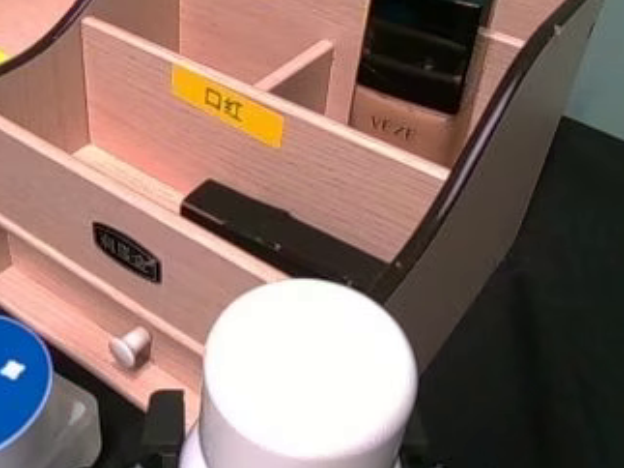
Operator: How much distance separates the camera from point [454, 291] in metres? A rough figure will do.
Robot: Around 0.29 metres
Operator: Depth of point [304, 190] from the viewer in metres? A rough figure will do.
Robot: Around 0.27 metres
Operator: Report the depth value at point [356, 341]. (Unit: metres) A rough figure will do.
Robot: Around 0.13 metres
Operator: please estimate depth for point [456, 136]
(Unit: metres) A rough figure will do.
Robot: Around 0.27 metres
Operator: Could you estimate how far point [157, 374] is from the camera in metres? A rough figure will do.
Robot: Around 0.28 metres
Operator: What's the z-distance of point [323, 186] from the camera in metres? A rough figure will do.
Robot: Around 0.26 metres
